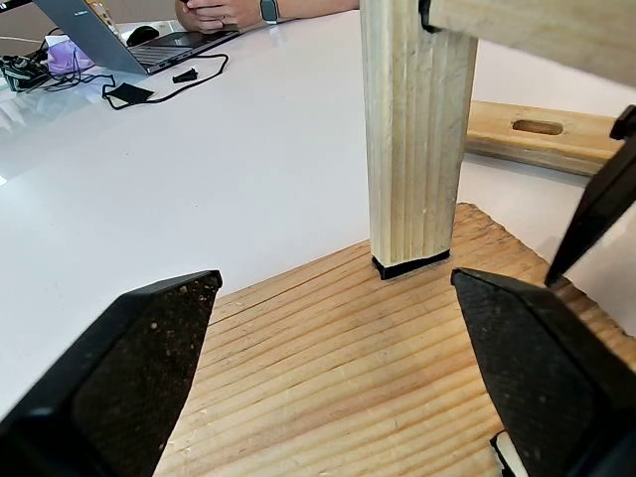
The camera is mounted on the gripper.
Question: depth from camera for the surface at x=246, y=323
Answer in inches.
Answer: Around 6.6 in.

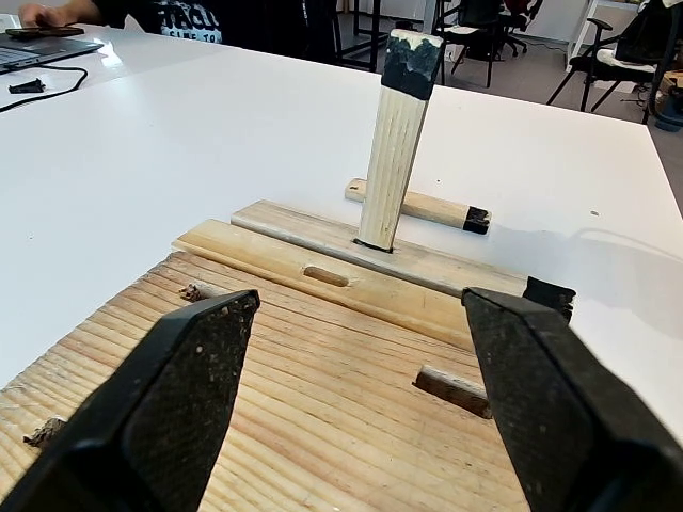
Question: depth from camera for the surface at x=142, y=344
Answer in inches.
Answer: Around 2.5 in.

